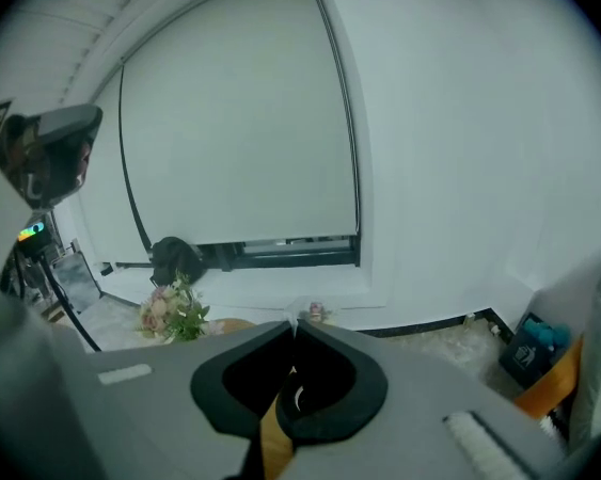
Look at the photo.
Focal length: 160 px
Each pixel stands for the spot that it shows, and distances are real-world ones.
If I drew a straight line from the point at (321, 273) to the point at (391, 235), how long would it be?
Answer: 18.9 in
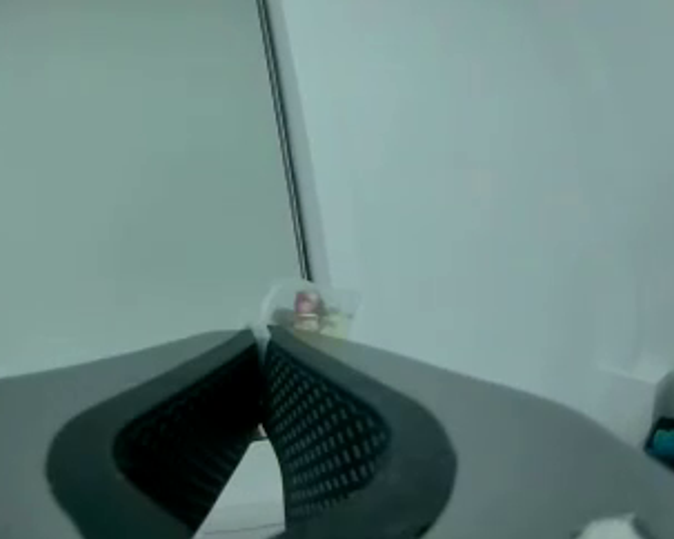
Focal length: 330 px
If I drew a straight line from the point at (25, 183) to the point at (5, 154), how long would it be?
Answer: 5.7 in
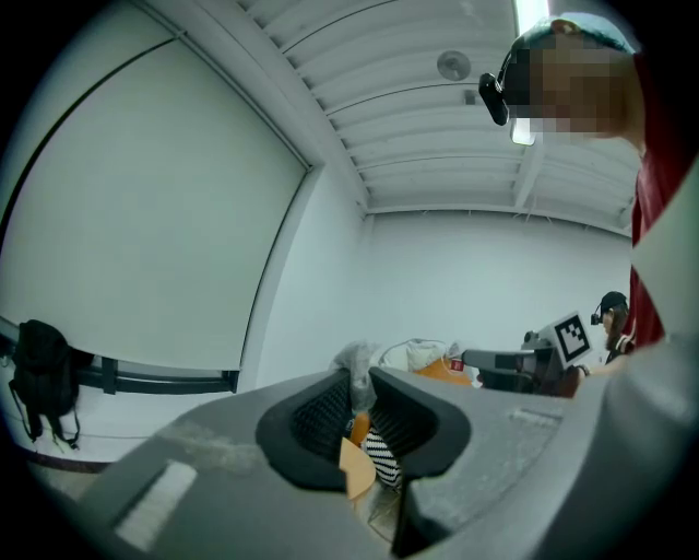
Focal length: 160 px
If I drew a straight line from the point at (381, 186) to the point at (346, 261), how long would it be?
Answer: 45.5 in
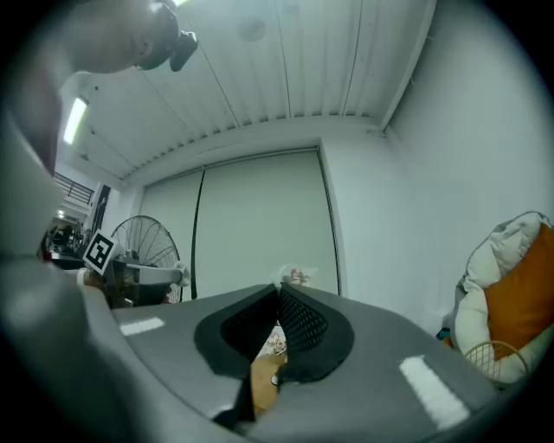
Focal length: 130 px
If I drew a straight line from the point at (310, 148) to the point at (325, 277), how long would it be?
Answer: 67.0 in
